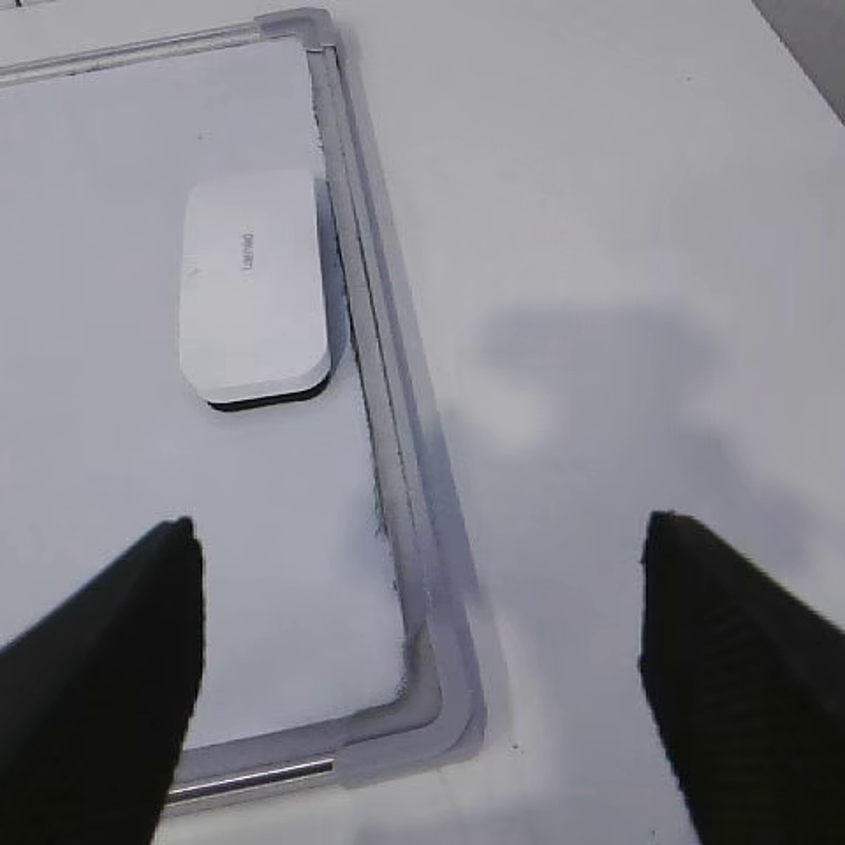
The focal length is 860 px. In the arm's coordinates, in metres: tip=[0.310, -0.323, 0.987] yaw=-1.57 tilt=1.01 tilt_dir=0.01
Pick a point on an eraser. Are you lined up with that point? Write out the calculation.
Eraser: pixel (256, 291)
Where the gripper would land, going straight down: (416, 791)
Gap right in the picture ≈ -0.068 m
Gap up in the picture ≈ 0.198 m
Picture right, in the arm's axes = (cos(yaw), sin(yaw)) = (cos(-1.57), sin(-1.57)) = (0.001, -1.000)
Picture up, in the arm's axes = (-sin(yaw), cos(yaw)) = (1.000, 0.001)
Move = gap right * picture right + gap up * picture up = -0.068 * (0.001, -1.000) + 0.198 * (1.000, 0.001) = (0.198, 0.068) m
New position = tip + move = (0.310, -0.323) + (0.198, 0.068) = (0.508, -0.255) m
Length of the move = sqrt(0.198^2 + 0.068^2) = 0.209 m
Lined up (within 0.02 m)? 0.209 >= 0.02, so no
